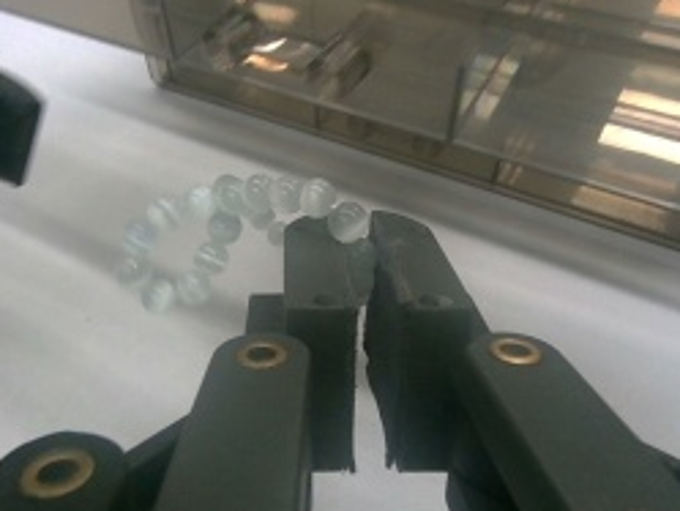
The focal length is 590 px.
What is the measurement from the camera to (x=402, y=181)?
22.0cm

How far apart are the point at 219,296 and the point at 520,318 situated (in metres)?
0.091

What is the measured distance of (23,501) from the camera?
0.050 metres

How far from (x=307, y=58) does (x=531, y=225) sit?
0.118m

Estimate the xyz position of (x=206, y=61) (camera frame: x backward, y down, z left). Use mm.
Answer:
(-140, -46, 32)

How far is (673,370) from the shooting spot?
0.554 feet

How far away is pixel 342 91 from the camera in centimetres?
11.8

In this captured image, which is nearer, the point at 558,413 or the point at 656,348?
the point at 558,413

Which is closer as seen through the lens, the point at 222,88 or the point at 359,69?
the point at 359,69

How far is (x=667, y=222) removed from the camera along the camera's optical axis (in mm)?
196

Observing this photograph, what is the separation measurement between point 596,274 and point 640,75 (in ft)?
0.344

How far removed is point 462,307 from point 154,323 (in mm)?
118

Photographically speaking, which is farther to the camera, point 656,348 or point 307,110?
point 307,110

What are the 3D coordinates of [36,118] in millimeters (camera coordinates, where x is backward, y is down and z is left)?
(-129, -30, 67)

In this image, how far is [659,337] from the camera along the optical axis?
0.176 metres

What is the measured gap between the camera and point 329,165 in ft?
0.735

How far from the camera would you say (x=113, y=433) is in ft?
0.492
